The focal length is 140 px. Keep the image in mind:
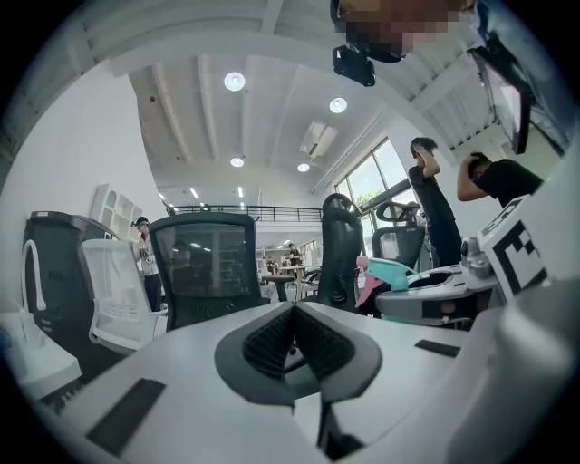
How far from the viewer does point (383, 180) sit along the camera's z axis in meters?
3.604

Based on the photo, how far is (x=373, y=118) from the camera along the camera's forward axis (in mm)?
2785

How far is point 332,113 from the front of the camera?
10.976ft

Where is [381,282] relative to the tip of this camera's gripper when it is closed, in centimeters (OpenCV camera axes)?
(10.8, 1.0, 4.4)

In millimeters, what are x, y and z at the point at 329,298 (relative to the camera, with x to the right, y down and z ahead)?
(187, 321, 627)

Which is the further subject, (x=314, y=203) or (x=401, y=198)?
(x=314, y=203)

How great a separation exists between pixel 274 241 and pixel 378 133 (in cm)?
531.4

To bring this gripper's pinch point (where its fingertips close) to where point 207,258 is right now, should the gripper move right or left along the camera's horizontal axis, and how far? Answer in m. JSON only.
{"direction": "left", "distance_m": 0.329}

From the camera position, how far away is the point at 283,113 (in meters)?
3.497

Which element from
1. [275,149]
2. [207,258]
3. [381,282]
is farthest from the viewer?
[275,149]

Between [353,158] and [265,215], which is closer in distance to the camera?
[353,158]

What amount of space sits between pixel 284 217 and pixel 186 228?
17.003 feet

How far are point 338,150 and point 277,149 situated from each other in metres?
2.345

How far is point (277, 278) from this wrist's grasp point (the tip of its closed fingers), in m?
0.658

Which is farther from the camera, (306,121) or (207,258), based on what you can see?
(306,121)

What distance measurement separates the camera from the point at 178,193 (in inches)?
194.78

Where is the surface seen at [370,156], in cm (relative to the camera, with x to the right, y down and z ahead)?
(265.3, -261.5, 390.3)

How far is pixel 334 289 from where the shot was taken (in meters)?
0.667

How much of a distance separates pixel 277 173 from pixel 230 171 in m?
2.046

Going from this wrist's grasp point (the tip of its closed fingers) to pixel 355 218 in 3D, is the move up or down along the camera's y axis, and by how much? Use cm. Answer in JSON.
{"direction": "up", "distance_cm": 13.9}

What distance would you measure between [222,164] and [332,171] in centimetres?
459.0

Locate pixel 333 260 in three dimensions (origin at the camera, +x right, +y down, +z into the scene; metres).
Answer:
(0.197, 0.129, 0.630)

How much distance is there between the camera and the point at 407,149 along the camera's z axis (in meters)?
2.563

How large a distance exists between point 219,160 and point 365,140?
18.654ft

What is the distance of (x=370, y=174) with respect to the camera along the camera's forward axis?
4082 millimetres

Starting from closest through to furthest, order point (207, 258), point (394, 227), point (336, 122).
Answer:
point (207, 258), point (394, 227), point (336, 122)

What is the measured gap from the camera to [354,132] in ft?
11.689
